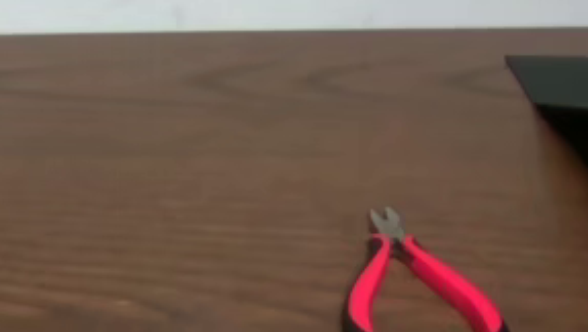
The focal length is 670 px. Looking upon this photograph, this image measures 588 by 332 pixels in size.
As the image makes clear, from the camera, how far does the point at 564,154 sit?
45.8cm

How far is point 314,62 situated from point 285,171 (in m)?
0.161

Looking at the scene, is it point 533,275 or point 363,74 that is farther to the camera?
point 363,74

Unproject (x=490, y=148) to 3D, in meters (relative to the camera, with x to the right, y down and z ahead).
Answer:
(0.126, -0.012, 0.462)

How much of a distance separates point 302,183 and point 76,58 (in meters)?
0.262

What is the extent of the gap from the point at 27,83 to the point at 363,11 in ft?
0.988

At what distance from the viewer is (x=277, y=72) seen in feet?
1.792

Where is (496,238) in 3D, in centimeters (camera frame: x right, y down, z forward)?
(10.8, 3.9, 38.6)

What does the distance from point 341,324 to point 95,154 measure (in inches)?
8.21

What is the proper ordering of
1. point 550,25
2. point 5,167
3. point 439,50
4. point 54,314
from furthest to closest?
point 550,25
point 439,50
point 5,167
point 54,314

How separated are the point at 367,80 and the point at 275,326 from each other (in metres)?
0.266

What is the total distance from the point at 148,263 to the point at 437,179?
0.187 metres

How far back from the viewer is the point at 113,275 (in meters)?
0.342

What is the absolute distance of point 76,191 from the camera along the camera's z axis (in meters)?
0.403

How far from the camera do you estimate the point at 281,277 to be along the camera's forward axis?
35.0 centimetres

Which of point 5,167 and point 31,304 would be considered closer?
point 31,304

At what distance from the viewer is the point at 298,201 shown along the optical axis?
403 millimetres

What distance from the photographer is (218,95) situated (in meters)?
0.511

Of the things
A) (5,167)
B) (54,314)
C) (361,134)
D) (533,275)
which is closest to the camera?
(54,314)

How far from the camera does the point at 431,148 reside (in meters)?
0.459

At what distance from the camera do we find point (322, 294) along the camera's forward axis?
0.342 metres

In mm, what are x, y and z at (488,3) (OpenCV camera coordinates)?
(167, -143, 614)

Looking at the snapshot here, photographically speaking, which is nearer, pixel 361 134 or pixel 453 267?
pixel 453 267
